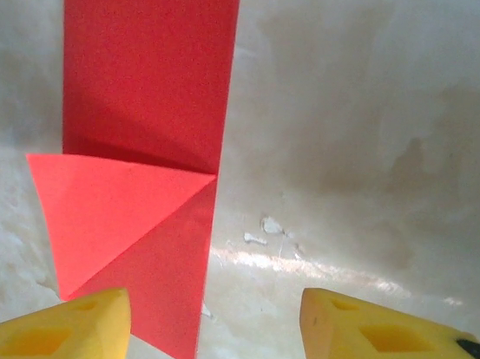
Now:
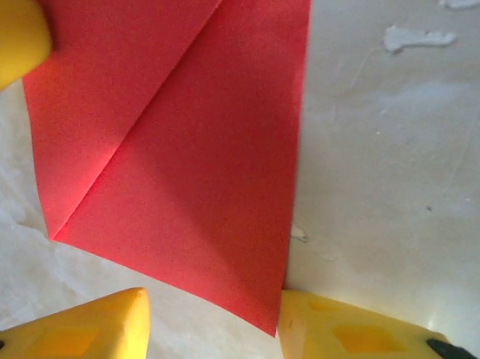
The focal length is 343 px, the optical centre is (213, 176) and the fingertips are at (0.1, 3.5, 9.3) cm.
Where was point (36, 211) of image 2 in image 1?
[53, 278]
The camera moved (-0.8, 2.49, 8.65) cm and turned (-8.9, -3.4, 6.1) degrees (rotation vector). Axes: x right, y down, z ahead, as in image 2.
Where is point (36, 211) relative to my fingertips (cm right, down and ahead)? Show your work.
Same point in image 1: (53, 278)
Lens distortion: small
Corrected for the turn = (53, 278) rotated by (8.9, 3.4, -6.1) degrees = (90, 235)
Shift in x = 90 − 36 = 54 px
Pixels from centre = 90 − 213 = -123 px
Depth = (focal length × move right − pixels from centre × move ahead) / shift = (343 × (-0.8) − (-123) × 8.65) / 54 = (-274.4 − (-1063.95)) / 54 = 789.55 / 54 = 14.6 cm
Right of the camera = (x − centre x) × depth / focal length = (36 − 213) × 14.6 / 343 = -7.5 cm
Down from the camera = (y − centre y) × depth / focal length = (211 − 176) × 14.6 / 343 = 1.5 cm
From the fingertips = (right, down, depth) − fingertips = (-7.5, 1.5, 14.6) − (0.1, 3.5, 9.3) = (-7.6, -2.0, 5.3) cm
Between the fingers? no
